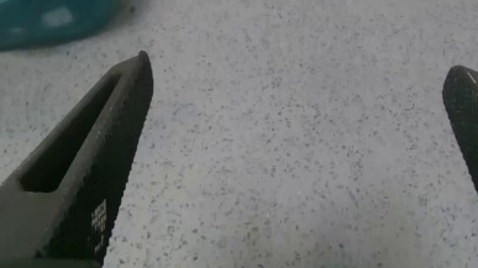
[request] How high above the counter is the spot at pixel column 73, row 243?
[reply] 18.7 cm
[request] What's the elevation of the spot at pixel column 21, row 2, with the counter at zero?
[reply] 6.2 cm
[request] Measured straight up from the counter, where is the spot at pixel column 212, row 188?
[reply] 0.0 cm
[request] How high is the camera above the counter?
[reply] 26.1 cm
